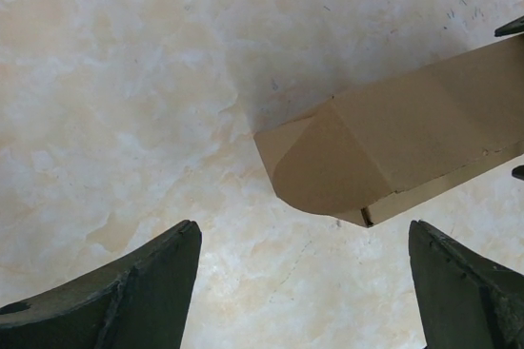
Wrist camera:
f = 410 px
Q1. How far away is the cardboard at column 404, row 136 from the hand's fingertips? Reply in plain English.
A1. The distance from the fingertips to the cardboard at column 404, row 136 is 71 millimeters.

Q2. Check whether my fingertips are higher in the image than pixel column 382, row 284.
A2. Yes.

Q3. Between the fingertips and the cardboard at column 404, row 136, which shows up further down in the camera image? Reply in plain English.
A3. In the camera image, the fingertips appear further down.

